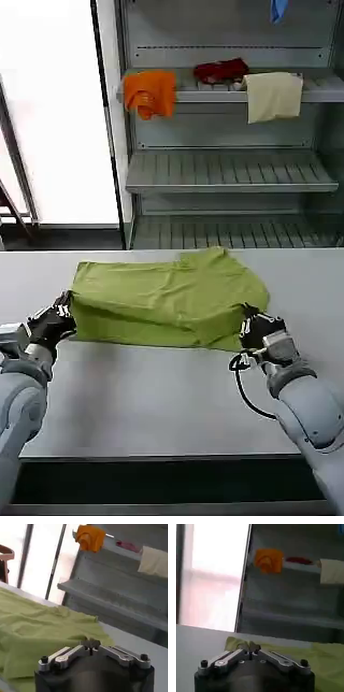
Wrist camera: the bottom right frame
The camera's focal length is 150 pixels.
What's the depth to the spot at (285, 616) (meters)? About 1.085 meters.
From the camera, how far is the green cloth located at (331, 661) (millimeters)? About 450 millimeters.
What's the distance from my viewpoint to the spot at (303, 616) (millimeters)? About 1173 millimeters.
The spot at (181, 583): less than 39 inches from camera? No.
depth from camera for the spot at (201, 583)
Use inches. About 60.4 inches.
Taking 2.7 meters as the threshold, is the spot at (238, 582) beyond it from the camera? No.
